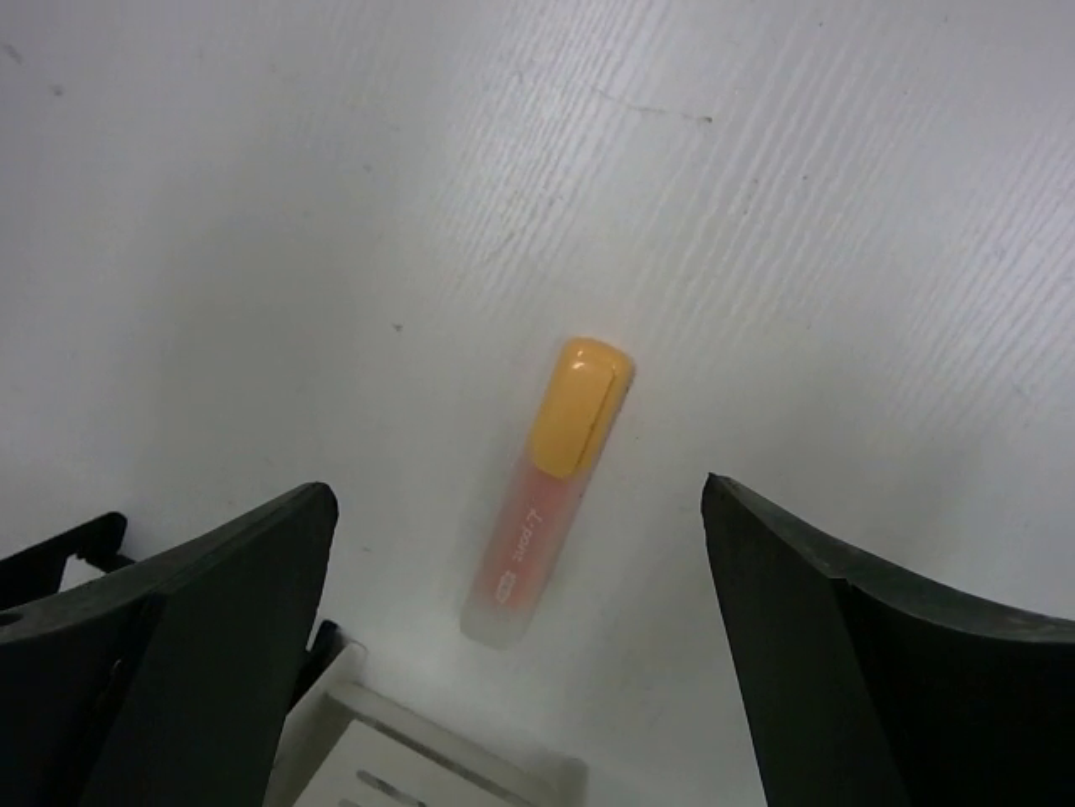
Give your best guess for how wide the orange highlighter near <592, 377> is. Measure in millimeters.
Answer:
Approximately 24 mm
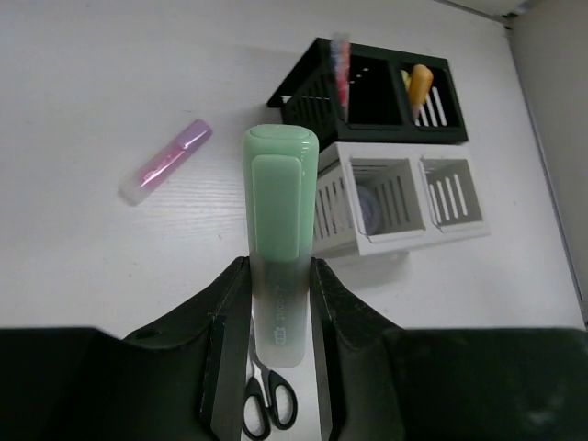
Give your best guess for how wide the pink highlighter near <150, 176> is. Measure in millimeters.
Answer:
Approximately 23 mm
